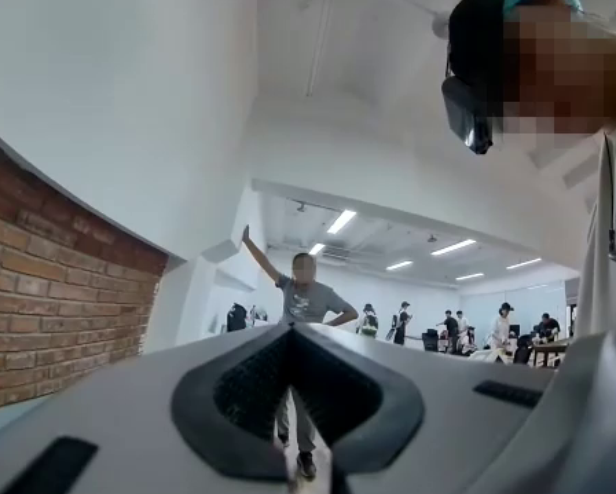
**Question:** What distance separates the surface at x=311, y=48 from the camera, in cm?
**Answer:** 126.2

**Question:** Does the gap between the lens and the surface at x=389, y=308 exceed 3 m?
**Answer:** Yes

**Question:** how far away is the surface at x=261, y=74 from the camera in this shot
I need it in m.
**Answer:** 1.503

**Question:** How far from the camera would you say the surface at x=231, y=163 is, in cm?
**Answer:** 143.3

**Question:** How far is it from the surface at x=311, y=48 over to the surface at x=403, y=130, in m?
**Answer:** 1.245

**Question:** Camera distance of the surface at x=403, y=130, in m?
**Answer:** 1.926

